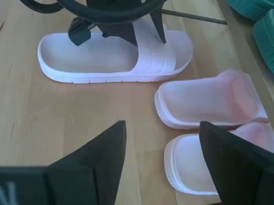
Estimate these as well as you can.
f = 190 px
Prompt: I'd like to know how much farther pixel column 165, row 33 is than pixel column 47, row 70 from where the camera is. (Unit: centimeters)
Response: 7.2

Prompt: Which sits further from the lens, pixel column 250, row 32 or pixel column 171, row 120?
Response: pixel column 171, row 120

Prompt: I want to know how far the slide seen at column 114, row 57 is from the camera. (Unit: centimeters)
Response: 31.6

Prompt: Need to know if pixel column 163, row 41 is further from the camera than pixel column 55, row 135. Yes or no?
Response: Yes.

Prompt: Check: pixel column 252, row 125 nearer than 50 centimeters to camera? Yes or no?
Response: Yes.

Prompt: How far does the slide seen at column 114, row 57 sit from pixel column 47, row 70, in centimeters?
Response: 10.9

